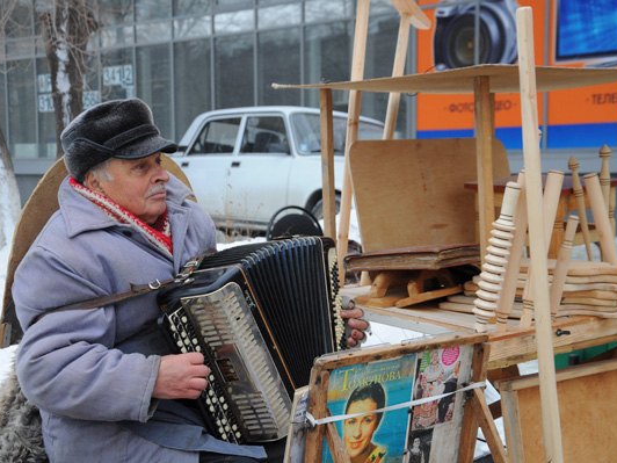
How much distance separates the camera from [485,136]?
7.87 feet

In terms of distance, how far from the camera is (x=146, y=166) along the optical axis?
2.20m

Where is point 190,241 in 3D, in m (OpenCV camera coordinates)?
(-0.37, 0.03, 2.33)

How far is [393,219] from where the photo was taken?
3095 millimetres

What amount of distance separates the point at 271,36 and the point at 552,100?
4.96m

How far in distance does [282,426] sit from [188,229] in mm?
710

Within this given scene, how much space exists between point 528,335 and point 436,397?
1.70ft

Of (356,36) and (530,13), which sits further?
(356,36)

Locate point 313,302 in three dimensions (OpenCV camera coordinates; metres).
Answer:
(0.02, 0.21, 2.20)

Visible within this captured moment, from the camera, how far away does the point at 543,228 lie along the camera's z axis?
1.85 metres

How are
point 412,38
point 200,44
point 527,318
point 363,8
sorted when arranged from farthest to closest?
point 200,44 > point 412,38 > point 363,8 > point 527,318

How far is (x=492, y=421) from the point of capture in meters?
1.91

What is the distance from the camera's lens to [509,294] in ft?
7.26

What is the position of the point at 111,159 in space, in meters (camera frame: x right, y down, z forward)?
(-0.58, -0.21, 2.16)

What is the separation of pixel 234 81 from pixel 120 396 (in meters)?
11.4

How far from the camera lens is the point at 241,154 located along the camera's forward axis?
8714 mm

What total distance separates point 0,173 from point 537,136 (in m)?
8.20

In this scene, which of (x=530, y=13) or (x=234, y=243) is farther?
(x=234, y=243)

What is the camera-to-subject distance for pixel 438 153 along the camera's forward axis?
3275 mm

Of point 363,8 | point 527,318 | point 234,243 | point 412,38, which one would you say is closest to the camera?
point 527,318

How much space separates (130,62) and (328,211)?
39.2ft

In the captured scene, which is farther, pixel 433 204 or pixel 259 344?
pixel 433 204

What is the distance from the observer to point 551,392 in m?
1.84
